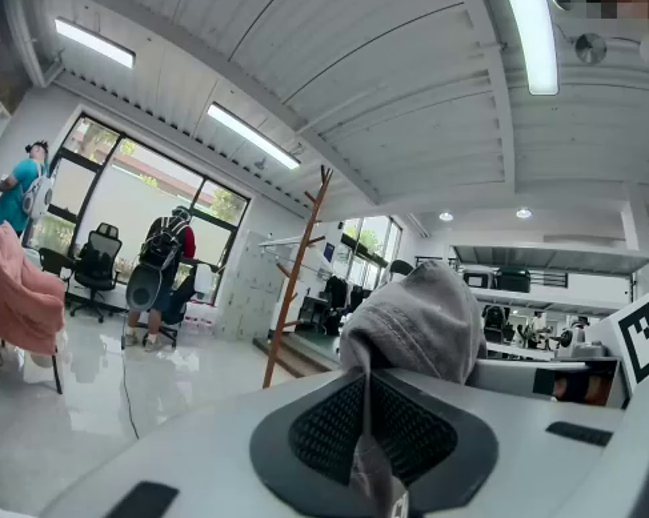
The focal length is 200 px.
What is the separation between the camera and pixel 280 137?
2496 mm

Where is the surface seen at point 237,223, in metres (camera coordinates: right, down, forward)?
(-1.720, -0.708, 3.926)

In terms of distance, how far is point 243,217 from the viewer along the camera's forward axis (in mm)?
3895

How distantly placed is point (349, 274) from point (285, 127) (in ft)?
14.89

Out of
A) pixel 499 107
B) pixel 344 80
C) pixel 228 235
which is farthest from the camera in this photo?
pixel 228 235

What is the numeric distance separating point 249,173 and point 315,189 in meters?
1.27

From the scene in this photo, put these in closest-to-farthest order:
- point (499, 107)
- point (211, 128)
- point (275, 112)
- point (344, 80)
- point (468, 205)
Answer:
1. point (499, 107)
2. point (344, 80)
3. point (275, 112)
4. point (468, 205)
5. point (211, 128)

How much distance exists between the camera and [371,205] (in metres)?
3.15

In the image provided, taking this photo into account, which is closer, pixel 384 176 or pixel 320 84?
pixel 320 84

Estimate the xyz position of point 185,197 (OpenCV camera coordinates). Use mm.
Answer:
(-2480, -1076, 3280)

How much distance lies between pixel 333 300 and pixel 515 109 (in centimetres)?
476.3

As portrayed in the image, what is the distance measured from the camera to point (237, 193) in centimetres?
388.6

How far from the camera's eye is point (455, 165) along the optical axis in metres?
1.94

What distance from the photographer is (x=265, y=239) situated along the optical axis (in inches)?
139.24

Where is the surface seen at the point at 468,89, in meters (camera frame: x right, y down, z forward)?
(1.078, -1.405, 1.080)

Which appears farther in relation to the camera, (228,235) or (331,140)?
(228,235)

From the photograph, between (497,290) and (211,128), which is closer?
(497,290)

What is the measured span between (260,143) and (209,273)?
1618 mm

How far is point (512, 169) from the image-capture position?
1387mm

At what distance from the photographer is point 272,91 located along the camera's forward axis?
1.78 meters

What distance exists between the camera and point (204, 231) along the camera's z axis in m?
3.54

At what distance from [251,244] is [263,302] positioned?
1037 mm

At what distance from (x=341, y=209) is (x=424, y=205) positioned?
5.147 feet
